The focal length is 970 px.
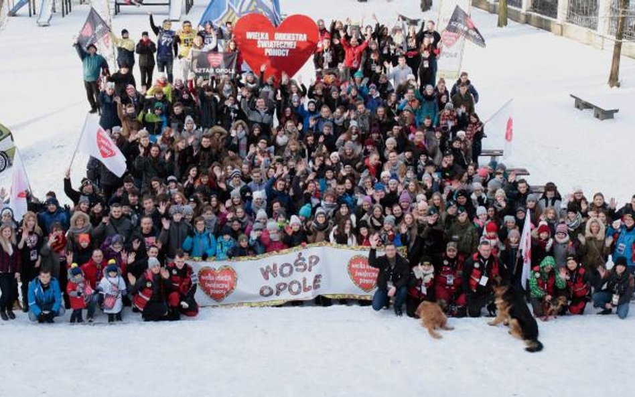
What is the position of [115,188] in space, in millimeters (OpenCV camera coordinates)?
(-3114, -155, 14953)

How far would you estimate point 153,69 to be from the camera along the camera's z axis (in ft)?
68.5

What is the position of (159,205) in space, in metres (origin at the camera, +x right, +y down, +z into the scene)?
(-2.15, 0.10, 13.14)

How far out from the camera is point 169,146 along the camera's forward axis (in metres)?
15.3

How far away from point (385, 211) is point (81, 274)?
13.8 ft

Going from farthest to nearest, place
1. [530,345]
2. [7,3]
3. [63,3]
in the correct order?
[63,3], [7,3], [530,345]

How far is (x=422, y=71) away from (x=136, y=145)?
6.83 meters

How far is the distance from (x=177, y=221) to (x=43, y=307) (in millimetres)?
2045

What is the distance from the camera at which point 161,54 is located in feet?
67.3

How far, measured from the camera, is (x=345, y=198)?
45.5 ft

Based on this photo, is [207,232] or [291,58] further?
[291,58]

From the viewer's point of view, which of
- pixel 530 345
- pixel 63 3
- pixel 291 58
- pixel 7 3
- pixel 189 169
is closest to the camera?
pixel 530 345

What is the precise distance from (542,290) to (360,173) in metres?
3.88

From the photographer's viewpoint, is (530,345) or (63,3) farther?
(63,3)

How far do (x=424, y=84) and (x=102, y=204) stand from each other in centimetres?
852

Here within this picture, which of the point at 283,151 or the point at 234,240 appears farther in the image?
the point at 283,151

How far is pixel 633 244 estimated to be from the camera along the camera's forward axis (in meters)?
12.8

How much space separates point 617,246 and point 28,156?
37.0 ft

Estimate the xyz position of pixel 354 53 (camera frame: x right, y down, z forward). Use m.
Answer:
(0.74, -2.87, 19.25)

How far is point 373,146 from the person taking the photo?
15.9 metres

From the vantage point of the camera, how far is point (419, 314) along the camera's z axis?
12.2 m

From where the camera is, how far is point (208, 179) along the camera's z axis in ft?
47.2

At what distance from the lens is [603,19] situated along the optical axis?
28062 millimetres
